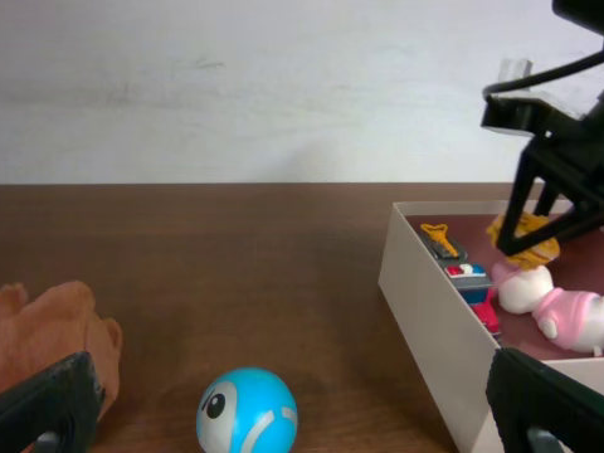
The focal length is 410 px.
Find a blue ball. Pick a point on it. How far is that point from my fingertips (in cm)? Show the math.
Where the fingertips would meet: at (294, 372), depth ≈ 9.5 cm
Blue ball: at (248, 407), depth ≈ 22.0 cm
Ahead = object depth − fingertip depth = 22.0 − 9.5 = 12.5 cm
Right of the fingertips ≈ -2.6 cm
Down from the fingertips ≈ 6.3 cm
Distance = √(ahead² + right² + down²) = √(12.5² + (-2.6)² + 6.3²) = 14.2 cm
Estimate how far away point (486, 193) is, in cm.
63.4
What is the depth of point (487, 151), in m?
0.647
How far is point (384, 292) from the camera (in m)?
0.401
